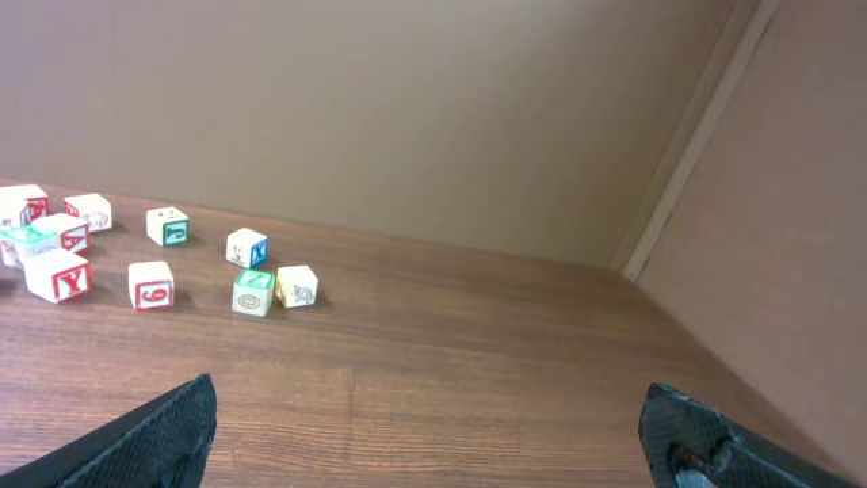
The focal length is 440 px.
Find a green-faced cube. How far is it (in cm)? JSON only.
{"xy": [254, 283], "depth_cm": 40.1}
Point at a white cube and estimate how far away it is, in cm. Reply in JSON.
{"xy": [56, 269], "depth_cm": 35.1}
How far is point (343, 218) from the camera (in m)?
0.631
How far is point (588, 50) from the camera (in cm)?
58.9
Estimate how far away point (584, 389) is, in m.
0.434
